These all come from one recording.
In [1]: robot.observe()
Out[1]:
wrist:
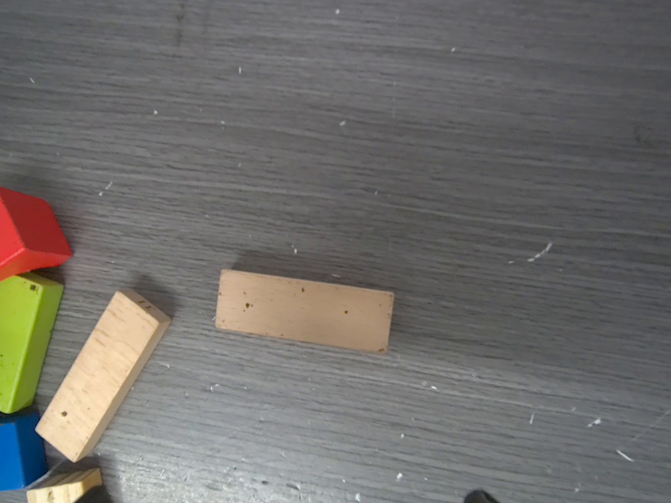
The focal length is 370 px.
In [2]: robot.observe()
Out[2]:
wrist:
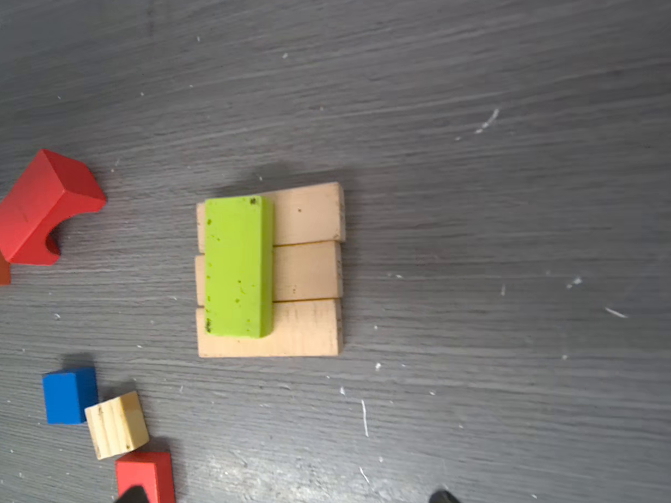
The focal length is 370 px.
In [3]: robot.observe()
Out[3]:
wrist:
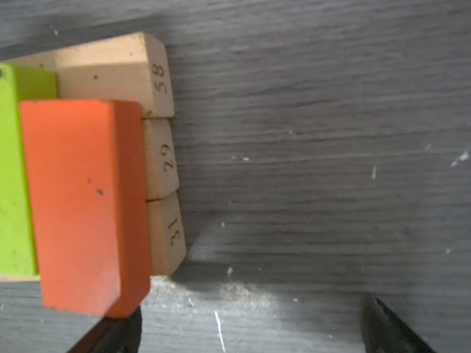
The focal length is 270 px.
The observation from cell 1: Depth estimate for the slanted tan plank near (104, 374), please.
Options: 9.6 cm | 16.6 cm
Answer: 16.6 cm
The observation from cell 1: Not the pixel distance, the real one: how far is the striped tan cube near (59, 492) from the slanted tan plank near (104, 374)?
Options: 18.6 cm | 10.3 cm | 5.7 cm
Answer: 5.7 cm
